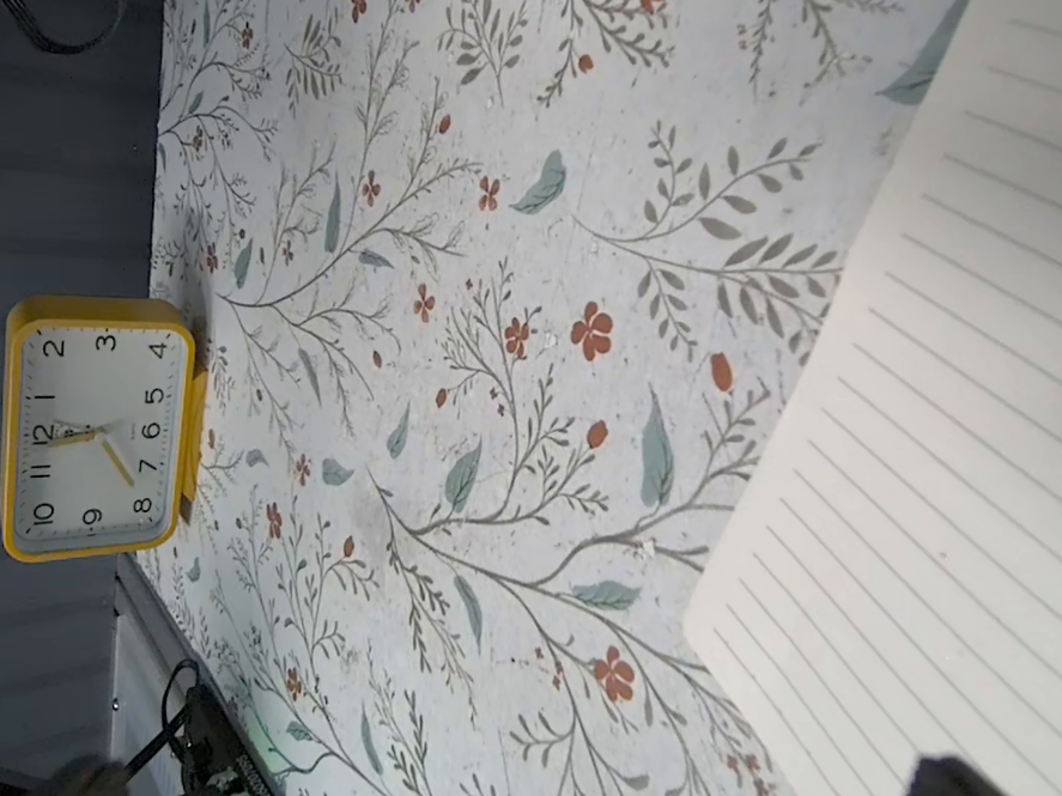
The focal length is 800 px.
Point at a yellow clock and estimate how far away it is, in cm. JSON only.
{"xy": [96, 429], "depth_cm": 48.6}
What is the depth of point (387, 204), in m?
0.340
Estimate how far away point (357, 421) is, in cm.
36.0
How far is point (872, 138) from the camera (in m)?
0.182
